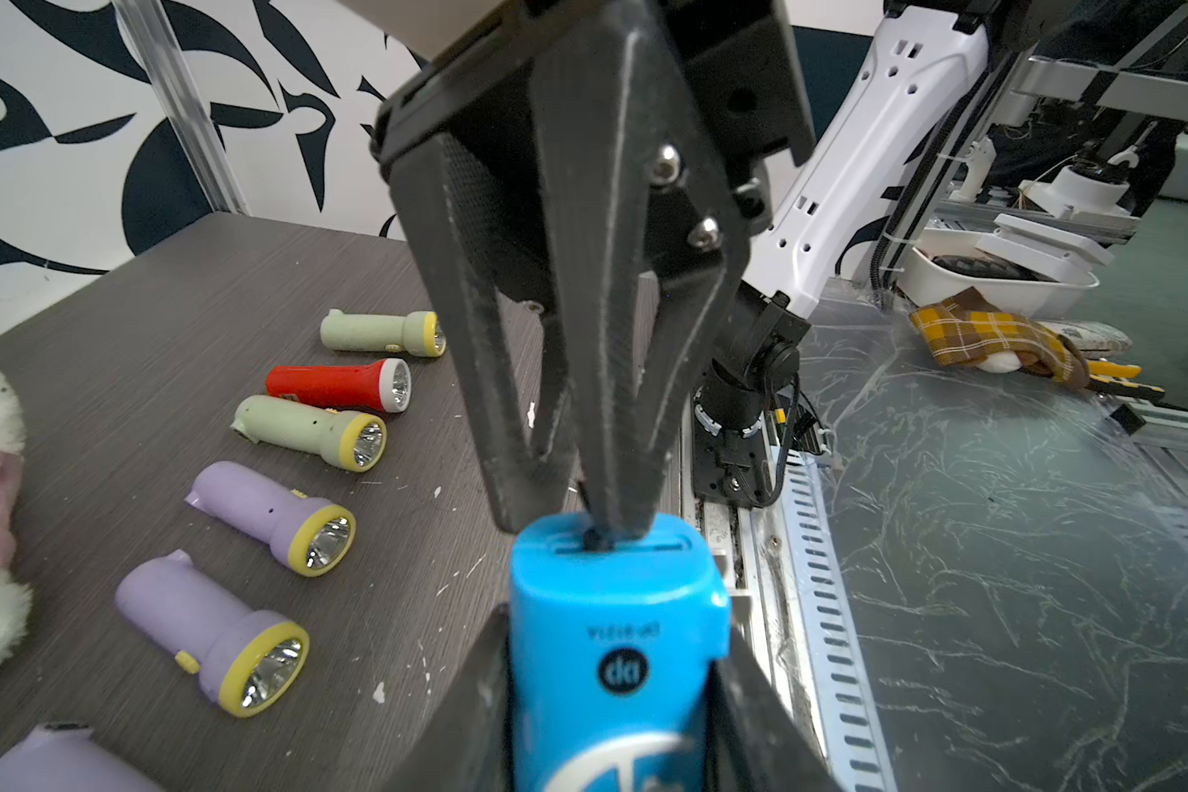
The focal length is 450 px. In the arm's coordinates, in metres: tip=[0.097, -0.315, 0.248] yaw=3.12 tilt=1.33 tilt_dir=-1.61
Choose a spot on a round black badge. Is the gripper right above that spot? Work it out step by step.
Round black badge: at (623, 671)
Spot straight below the gripper: (601, 629)
Offset right in the picture ~ 0.002 m
Offset up in the picture ~ -0.015 m
Picture right, in the arm's axes = (cos(yaw), sin(yaw)) = (cos(3.12), sin(3.12)) = (-1.000, 0.022)
Picture up, in the arm's axes = (-sin(yaw), cos(yaw)) = (-0.022, -1.000)
Move = offset right * picture right + offset up * picture up = 0.002 * (-1.000, 0.022) + (-0.015) * (-0.022, -1.000) = (-0.002, 0.015) m
New position = tip + move = (0.097, -0.315) + (-0.002, 0.015) = (0.095, -0.300) m
Distance to move = sqrt((-0.002)**2 + 0.015**2) = 0.015 m
Lined up (within 0.02 m)? 0.015 < 0.02, so yes
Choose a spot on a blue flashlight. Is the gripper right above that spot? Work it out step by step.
Blue flashlight: at (613, 616)
Spot straight below the gripper: (601, 629)
Offset right in the picture ~ 0.000 m
Offset up in the picture ~ -0.010 m, after correcting for the viewing angle (in raw pixels, the point is above the landing spot)
Picture right, in the arm's axes = (cos(yaw), sin(yaw)) = (cos(3.12), sin(3.12)) = (-1.000, 0.022)
Picture up, in the arm's axes = (-sin(yaw), cos(yaw)) = (-0.022, -1.000)
Move = offset right * picture right + offset up * picture up = 0.000 * (-1.000, 0.022) + (-0.010) * (-0.022, -1.000) = (0.000, 0.010) m
New position = tip + move = (0.097, -0.315) + (0.000, 0.010) = (0.097, -0.305) m
Distance to move = sqrt(0.000**2 + 0.010**2) = 0.010 m
Lined up (within 0.02 m)? 0.010 < 0.02, so yes
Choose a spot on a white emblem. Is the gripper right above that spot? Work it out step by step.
White emblem: at (615, 760)
Spot straight below the gripper: (601, 629)
Offset right in the picture ~ 0.001 m
Offset up in the picture ~ -0.023 m
Picture right, in the arm's axes = (cos(yaw), sin(yaw)) = (cos(3.12), sin(3.12)) = (-1.000, 0.022)
Picture up, in the arm's axes = (-sin(yaw), cos(yaw)) = (-0.022, -1.000)
Move = offset right * picture right + offset up * picture up = 0.001 * (-1.000, 0.022) + (-0.023) * (-0.022, -1.000) = (0.000, 0.023) m
New position = tip + move = (0.097, -0.315) + (0.000, 0.023) = (0.097, -0.292) m
Distance to move = sqrt(0.000**2 + 0.023**2) = 0.023 m
Lined up (within 0.02 m)? 0.023 >= 0.02, so no
